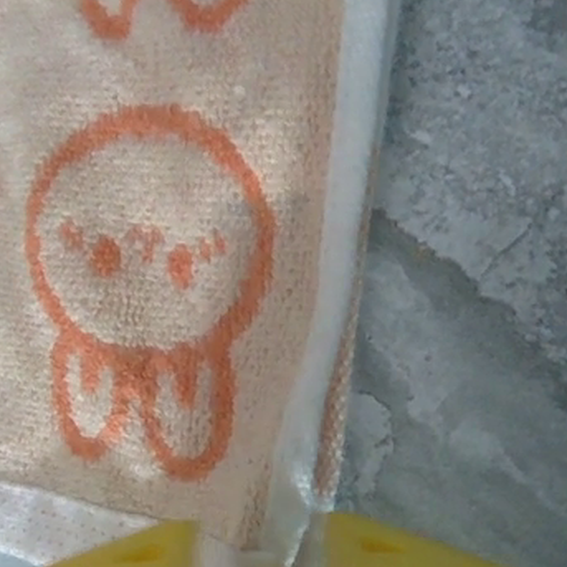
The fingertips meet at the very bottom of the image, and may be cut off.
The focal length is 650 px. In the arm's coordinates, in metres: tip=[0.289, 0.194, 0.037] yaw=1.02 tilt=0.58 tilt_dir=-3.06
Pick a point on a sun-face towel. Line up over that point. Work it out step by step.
Sun-face towel: at (47, 149)
Spot straight below the gripper: (284, 525)
Gap right in the picture ≈ -0.044 m
Gap up in the picture ≈ 0.066 m
Picture right, in the arm's axes = (cos(yaw), sin(yaw)) = (cos(1.02), sin(1.02)) = (0.523, 0.852)
Picture up, in the arm's axes = (-sin(yaw), cos(yaw)) = (-0.852, 0.523)
Move = gap right × picture right + gap up × picture up = -0.044 × (0.523, 0.852) + 0.066 × (-0.852, 0.523) = (-0.079, -0.003) m
Goal = tip + move = (0.289, 0.194) + (-0.079, -0.003) = (0.210, 0.191) m
Length of the move = √((-0.079)² + (-0.003)²) = 0.079 m
Lined up before the move (within 0.02 m)? 0.079 ≥ 0.02, so no
